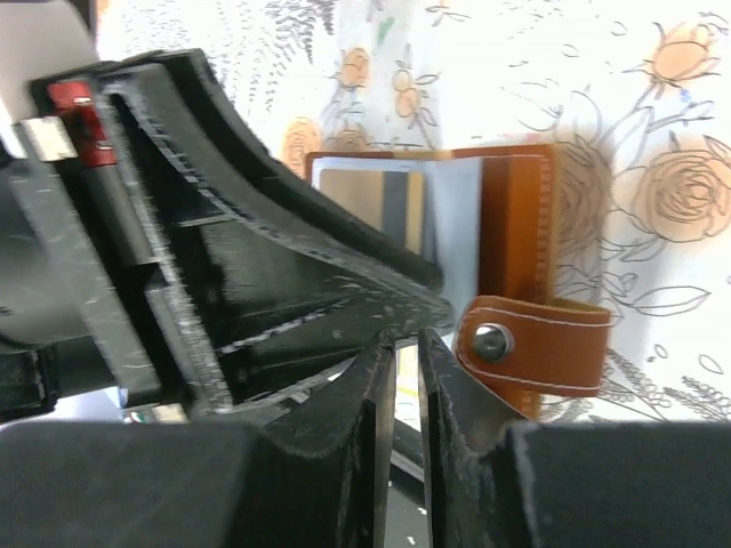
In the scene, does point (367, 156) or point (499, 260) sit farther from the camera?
point (367, 156)

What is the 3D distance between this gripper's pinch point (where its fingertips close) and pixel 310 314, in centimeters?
3.1

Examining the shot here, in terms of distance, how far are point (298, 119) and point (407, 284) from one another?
0.139 m

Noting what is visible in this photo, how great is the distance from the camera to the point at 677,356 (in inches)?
5.35

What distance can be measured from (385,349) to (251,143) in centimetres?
8.6

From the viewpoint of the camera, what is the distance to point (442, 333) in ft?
0.574

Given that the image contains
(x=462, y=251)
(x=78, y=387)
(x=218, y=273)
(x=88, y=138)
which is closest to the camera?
(x=88, y=138)

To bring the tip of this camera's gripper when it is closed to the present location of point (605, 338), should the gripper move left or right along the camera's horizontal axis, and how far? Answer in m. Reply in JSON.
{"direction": "right", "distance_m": 0.049}

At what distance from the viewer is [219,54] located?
0.318m

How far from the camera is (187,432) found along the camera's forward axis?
0.035 meters

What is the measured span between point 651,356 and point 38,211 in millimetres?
168

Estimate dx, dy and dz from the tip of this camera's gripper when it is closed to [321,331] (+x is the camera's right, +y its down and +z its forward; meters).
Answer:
(-0.027, -0.001, 0.016)

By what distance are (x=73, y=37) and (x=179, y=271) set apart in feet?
0.235

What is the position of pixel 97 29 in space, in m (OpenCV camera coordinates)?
(-0.247, -0.228, 0.481)

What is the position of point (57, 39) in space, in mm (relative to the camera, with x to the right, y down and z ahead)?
(-79, -61, 135)

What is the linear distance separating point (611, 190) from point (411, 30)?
10.7 cm

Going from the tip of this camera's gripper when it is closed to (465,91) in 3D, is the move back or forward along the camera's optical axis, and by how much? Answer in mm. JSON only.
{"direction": "forward", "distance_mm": 35}

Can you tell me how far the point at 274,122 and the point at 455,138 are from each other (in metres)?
0.128

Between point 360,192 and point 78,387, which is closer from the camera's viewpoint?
point 360,192

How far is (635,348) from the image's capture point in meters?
0.145

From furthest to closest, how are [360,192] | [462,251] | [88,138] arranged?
[360,192]
[462,251]
[88,138]

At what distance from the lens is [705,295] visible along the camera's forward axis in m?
0.129

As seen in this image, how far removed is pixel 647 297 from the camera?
14.1 centimetres

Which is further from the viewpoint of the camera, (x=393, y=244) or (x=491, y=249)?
(x=393, y=244)

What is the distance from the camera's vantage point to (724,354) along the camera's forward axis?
0.127 metres

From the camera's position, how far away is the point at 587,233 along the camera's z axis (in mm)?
153

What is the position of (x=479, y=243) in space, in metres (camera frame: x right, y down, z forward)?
(0.039, -0.010, 0.166)
